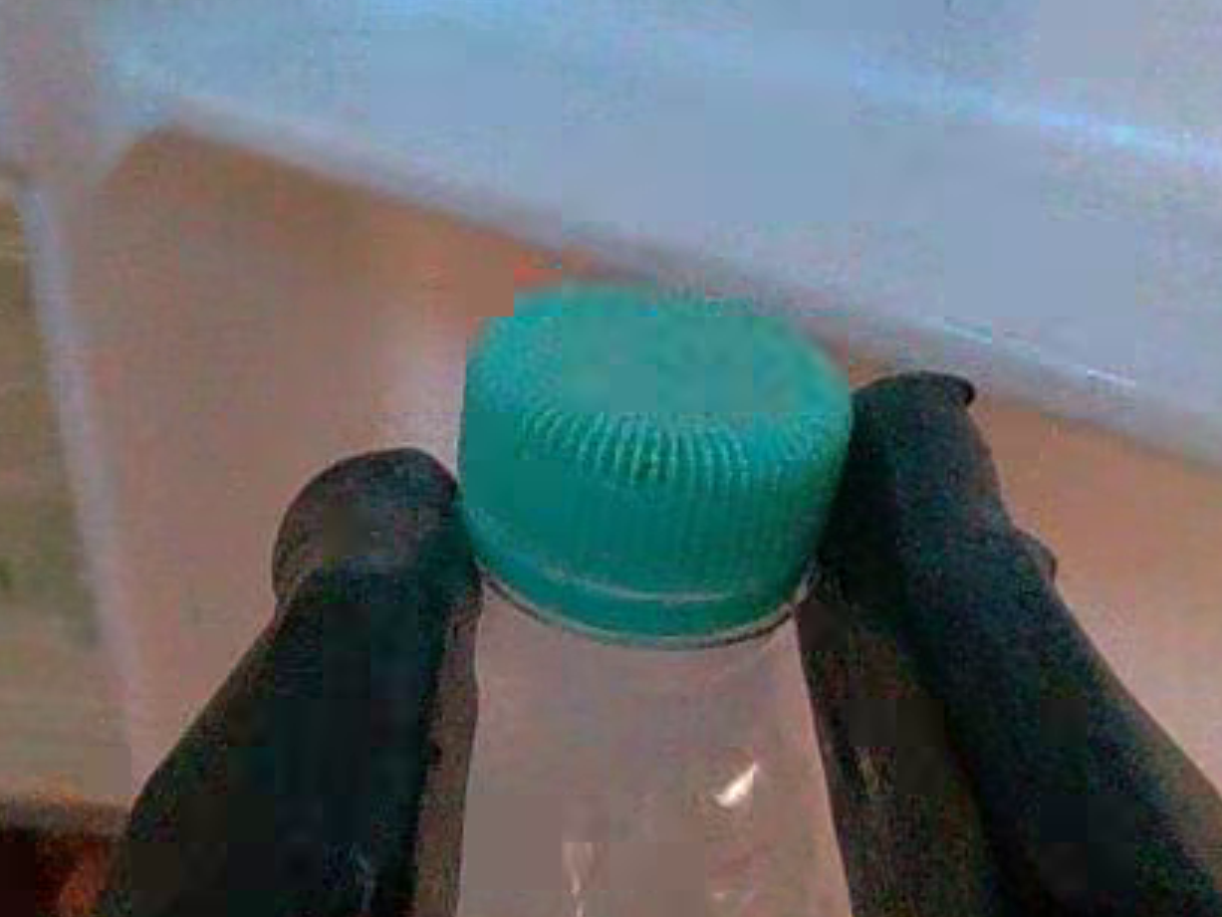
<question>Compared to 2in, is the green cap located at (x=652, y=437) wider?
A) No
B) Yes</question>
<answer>A)</answer>
